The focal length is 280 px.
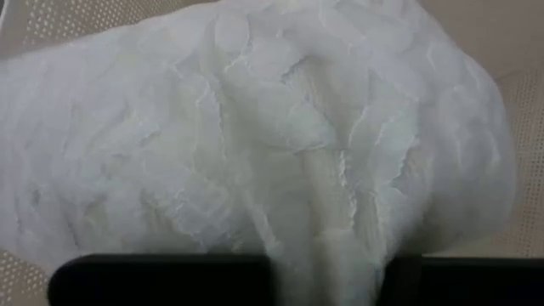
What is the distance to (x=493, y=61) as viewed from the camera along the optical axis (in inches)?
9.24

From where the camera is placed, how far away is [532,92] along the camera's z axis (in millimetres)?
231

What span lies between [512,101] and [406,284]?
0.289 meters

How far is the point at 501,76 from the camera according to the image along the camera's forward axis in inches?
9.57

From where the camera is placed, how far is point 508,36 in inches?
8.43

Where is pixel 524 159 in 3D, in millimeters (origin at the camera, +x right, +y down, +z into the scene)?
(207, 3, 225)

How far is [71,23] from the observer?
0.538 feet

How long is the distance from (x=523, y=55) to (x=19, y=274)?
0.390m

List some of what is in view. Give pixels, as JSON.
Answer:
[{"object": "white cloth", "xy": [327, 256]}]

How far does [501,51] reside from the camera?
0.740 feet

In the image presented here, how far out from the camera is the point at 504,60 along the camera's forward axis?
9.08 inches

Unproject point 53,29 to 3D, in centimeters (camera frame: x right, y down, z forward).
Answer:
(-12.4, -7.2, 15.4)

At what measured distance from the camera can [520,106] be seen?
0.237m
